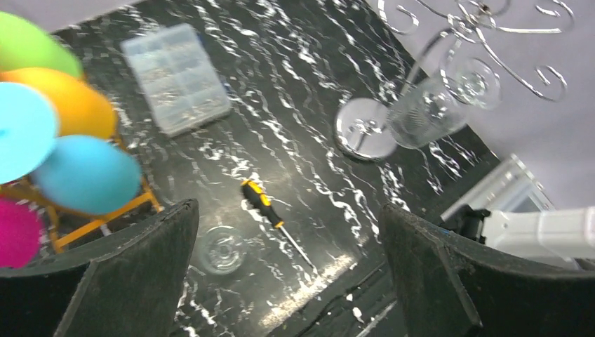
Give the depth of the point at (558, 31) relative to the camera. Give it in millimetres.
About 508 mm from the camera.

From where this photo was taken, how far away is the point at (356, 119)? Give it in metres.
It's roughly 0.639 m from the lens.

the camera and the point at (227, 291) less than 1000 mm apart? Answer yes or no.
yes

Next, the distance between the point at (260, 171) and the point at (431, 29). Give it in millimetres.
That's roughly 504 mm.

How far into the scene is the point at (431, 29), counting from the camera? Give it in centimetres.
The depth is 68.1 cm.

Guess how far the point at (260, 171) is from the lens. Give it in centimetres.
Looks like 58.7 cm.

